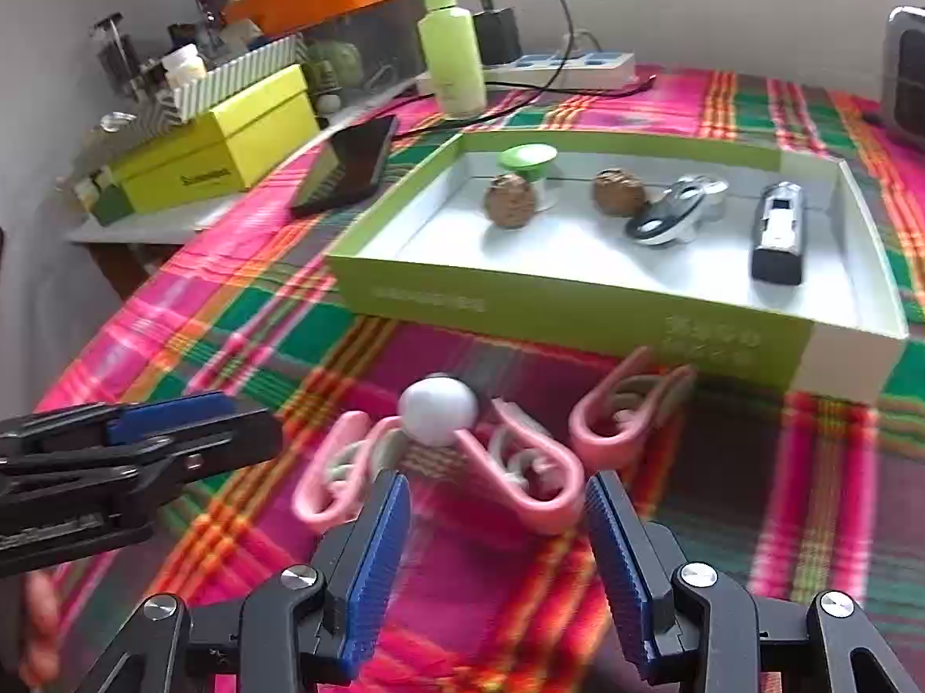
0.05 metres wide hole, the white ball pass or not

yep

Please compare the tray and the green cap and say which is nearer to the camera. Answer in a sentence.

It's the tray.

